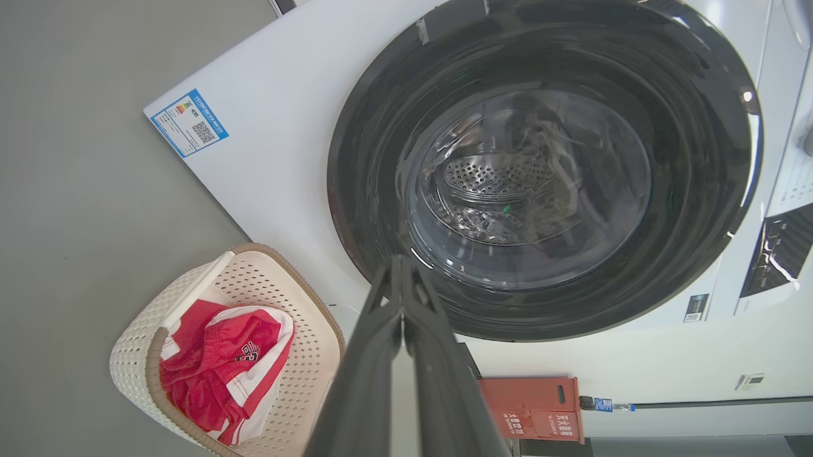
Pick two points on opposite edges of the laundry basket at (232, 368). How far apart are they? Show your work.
Real span ≈ 24.8 cm
Edges: (178, 434), (305, 282)
Span in the image = √((305 - 178)² + (434 - 282)²) = 198 px
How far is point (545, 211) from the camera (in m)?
0.464
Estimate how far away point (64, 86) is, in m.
0.382
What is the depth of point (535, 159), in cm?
41.8
